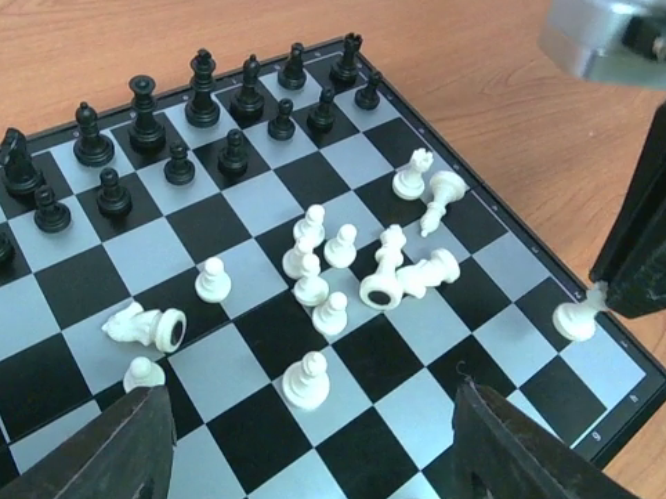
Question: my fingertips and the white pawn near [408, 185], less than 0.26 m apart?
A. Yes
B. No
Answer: A.

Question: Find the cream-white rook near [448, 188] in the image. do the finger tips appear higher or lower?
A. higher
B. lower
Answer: B.

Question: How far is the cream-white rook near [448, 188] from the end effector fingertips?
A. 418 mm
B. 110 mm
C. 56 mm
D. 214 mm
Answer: D.

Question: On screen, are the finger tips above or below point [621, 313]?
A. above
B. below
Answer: B.

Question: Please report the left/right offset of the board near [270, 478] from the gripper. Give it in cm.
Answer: 1.7 cm left.

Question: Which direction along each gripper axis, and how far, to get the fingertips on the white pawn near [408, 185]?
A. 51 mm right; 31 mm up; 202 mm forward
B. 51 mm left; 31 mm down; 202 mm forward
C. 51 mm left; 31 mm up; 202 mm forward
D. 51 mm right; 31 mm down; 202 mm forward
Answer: D.

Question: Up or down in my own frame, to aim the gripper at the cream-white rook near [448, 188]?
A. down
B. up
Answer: A.

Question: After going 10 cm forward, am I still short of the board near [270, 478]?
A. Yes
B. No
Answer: B.

